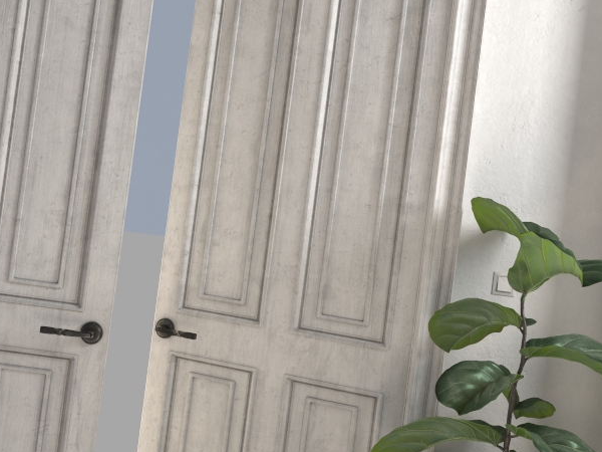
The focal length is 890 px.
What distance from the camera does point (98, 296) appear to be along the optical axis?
10.3ft

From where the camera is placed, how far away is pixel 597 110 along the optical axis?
3248 mm

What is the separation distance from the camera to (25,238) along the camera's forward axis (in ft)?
10.3

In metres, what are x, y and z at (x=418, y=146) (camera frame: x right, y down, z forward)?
(0.42, -0.29, 3.24)

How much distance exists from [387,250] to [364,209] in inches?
6.8

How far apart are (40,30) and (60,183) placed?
560mm

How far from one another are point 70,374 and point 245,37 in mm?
1455

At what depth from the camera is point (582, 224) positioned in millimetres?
3248

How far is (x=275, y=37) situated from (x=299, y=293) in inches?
39.2

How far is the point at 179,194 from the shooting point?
11.6 feet

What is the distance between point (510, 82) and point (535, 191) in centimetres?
40

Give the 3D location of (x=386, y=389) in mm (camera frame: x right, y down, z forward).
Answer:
(303, 581, 3243)

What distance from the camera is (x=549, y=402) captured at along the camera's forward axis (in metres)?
3.25

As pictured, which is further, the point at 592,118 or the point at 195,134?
the point at 195,134

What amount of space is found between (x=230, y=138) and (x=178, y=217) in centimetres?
38

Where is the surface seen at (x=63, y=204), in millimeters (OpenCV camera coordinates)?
(-857, -77, 3158)

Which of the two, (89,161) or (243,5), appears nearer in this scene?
(89,161)

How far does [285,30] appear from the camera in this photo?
345 cm

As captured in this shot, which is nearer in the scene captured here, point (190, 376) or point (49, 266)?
point (49, 266)

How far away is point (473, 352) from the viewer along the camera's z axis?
3.23 meters

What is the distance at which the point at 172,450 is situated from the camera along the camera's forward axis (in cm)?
353
